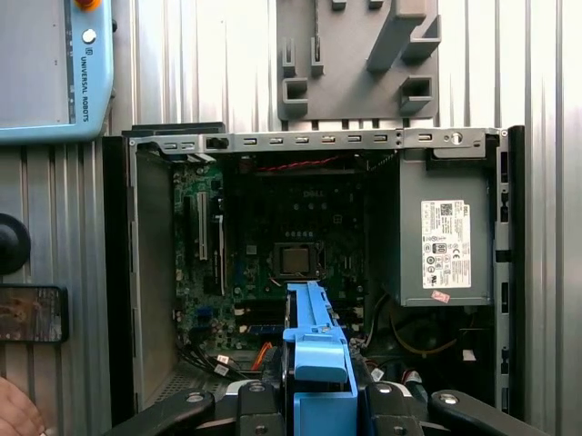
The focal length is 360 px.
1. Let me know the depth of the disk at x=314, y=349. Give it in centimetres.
13.0 cm.
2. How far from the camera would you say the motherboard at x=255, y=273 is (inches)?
I'd say 18.2 in.
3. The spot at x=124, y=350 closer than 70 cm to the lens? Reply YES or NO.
YES
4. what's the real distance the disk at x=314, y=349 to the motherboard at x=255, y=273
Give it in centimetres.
About 33.9 cm apart.
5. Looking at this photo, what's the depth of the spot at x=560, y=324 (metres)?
0.467 m or so.
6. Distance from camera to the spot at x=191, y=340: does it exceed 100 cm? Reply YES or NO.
NO
